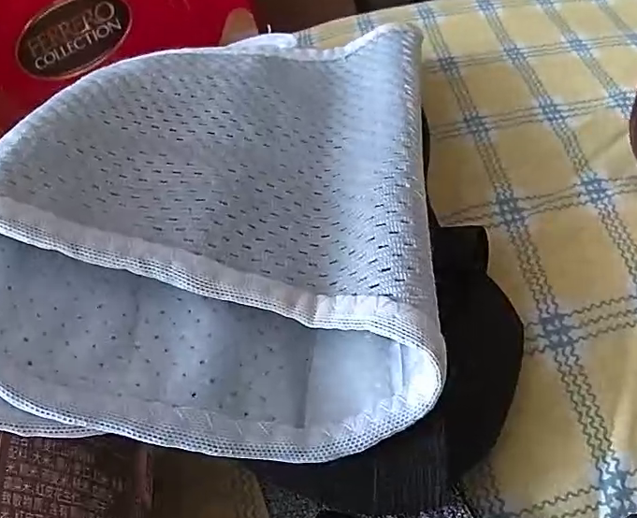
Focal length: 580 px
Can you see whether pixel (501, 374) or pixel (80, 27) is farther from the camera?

pixel (80, 27)

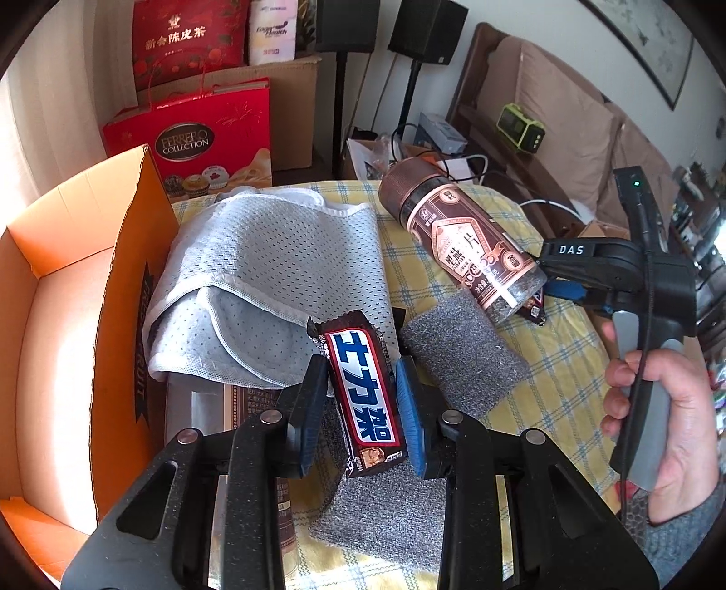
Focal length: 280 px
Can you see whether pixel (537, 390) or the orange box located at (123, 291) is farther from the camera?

pixel (537, 390)

